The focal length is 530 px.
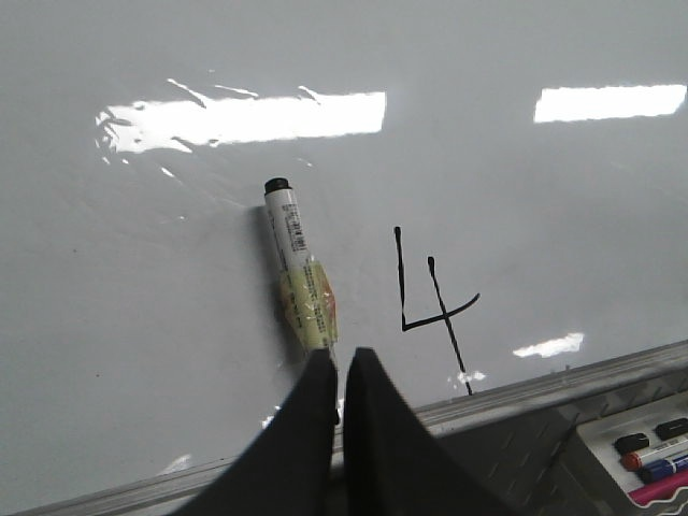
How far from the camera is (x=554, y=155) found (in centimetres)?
38.7

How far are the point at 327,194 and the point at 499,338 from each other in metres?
0.144

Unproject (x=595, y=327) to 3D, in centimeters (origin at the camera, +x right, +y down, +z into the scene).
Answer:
(17.5, 6.3, 37.3)

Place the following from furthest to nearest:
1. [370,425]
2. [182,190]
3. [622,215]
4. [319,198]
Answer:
[622,215] → [319,198] → [182,190] → [370,425]

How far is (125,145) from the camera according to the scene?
27.1 cm

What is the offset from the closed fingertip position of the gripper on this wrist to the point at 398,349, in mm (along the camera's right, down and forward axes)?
(32, 34, 195)

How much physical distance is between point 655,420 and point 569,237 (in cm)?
32.1

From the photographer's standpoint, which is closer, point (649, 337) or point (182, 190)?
point (182, 190)

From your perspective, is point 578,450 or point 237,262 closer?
point 237,262

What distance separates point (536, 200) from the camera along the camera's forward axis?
373 mm

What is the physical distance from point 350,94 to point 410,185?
68 mm

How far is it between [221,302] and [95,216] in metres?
0.074

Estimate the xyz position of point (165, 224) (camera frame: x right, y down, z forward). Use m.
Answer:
(-0.092, -0.006, 0.272)

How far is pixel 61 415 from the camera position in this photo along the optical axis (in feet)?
0.792

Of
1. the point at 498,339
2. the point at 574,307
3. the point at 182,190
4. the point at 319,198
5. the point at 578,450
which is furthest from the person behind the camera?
the point at 578,450

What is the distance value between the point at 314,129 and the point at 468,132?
11.1 cm

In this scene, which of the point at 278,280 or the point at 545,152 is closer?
the point at 278,280

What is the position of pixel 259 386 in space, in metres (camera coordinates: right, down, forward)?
(-0.044, 0.078, 0.277)

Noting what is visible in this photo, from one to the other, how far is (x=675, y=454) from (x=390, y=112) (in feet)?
1.536

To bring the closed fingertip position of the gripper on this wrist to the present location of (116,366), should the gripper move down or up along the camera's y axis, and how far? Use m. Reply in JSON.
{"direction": "down", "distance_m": 0.028}

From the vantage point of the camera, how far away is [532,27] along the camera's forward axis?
39.5 centimetres

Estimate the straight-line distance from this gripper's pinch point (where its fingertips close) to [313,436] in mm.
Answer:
38

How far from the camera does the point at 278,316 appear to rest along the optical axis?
28.7cm

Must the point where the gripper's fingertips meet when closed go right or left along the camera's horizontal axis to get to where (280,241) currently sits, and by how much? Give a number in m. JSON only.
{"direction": "left", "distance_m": 0.033}

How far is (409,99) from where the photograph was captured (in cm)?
34.5

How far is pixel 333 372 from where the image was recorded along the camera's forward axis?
10.2cm

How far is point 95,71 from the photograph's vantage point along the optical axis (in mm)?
270
